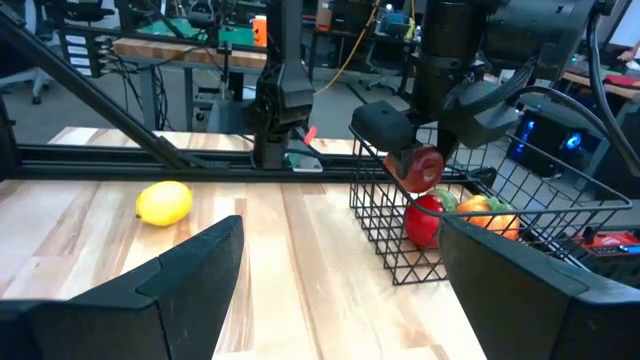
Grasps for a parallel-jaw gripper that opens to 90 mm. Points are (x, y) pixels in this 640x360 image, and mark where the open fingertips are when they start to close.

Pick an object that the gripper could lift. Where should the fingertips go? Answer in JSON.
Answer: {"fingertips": [[129, 207], [202, 210]]}

